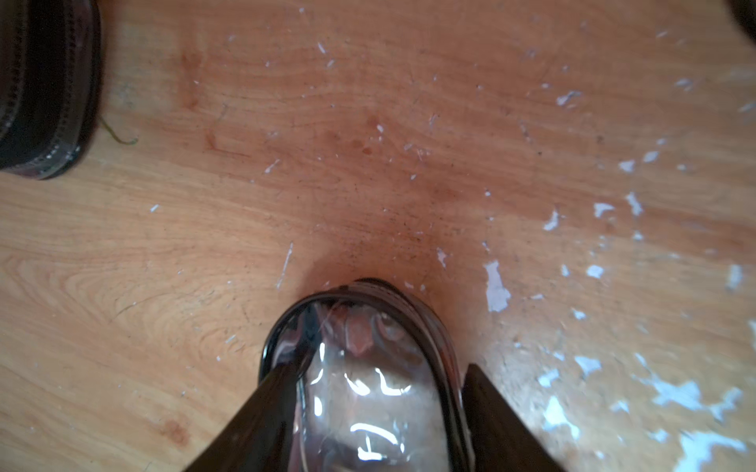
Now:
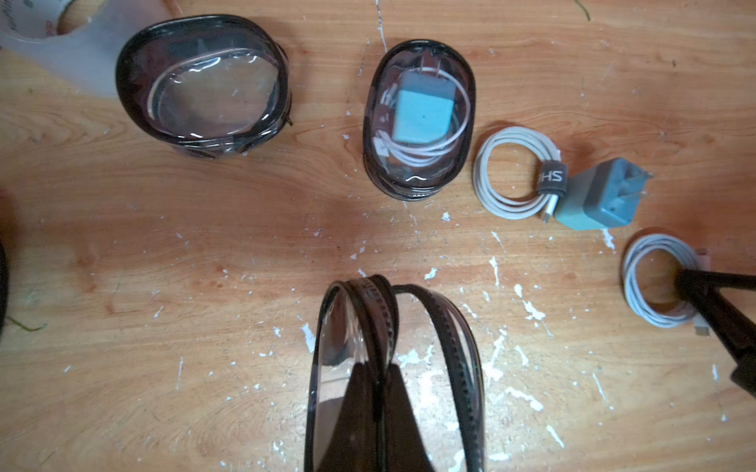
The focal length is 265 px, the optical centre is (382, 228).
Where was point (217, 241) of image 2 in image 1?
[378, 72]
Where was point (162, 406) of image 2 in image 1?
[255, 302]
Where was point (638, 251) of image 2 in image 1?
out of view
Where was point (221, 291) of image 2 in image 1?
[367, 161]
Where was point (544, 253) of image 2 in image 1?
out of view
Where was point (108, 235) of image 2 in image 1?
[223, 25]
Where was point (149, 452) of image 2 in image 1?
[230, 355]
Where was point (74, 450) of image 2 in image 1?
[151, 312]
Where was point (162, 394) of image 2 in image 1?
[258, 287]
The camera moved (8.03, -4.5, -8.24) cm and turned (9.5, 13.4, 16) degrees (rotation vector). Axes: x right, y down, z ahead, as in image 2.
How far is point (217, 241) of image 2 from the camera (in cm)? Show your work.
Match in image 1: (378, 72)
Lens distortion: small, but non-square pixels can throw off triangulation
Estimated depth ≈ 19.6 cm
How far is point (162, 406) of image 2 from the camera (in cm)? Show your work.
Match in image 1: (255, 302)
Lens distortion: small, but non-square pixels can throw off triangulation
Estimated depth ≈ 18.2 cm
